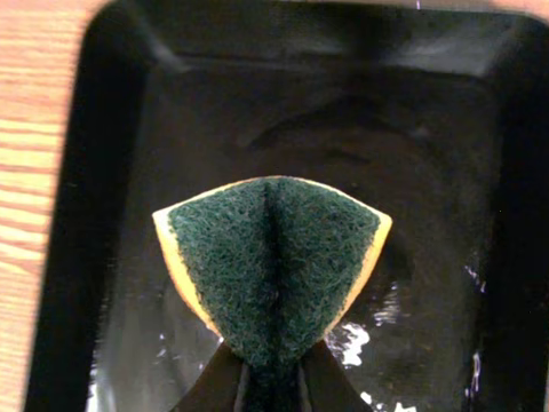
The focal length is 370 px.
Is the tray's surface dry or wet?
The tray's surface looks wet, with shiny patches on it.
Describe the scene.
A dark gripper is pinching a sponge with a dark green scouring side and a yellow edge. It is over a black rectangular tray with shiny, wet-looking patches. The tray sits on a light wooden surface.
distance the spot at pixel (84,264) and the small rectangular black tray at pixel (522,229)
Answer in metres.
0.184m
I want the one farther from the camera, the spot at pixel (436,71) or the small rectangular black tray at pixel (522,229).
The spot at pixel (436,71)
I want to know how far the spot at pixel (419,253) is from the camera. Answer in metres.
0.166m
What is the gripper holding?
A green-and-yellow sponge
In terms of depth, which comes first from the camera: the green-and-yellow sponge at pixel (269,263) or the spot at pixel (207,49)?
The green-and-yellow sponge at pixel (269,263)
